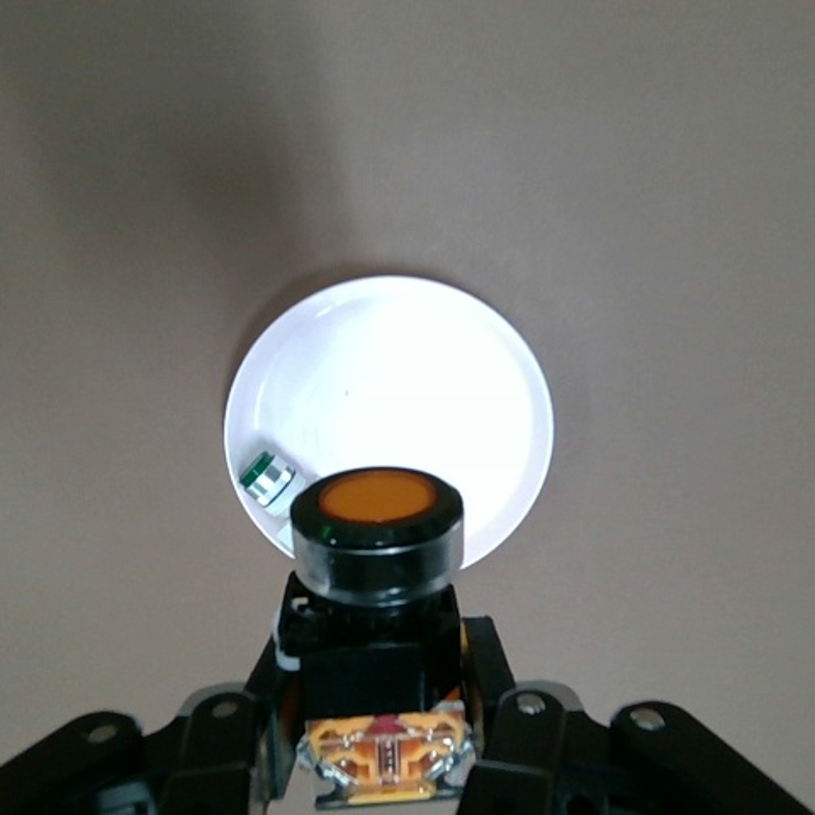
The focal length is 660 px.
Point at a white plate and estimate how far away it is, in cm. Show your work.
Location: (386, 372)
Edges: (227, 407), (553, 429)
Span in the image = sqrt((553 - 227)^2 + (429 - 407)^2) = 327 px
Actual span ≈ 18.2 cm
Depth = focal length * actual span / span in the image = 660 * 18.2 / 327 = 36.7 cm
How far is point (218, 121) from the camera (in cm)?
32.9
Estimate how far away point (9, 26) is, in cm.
30.8
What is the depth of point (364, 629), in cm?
12.5
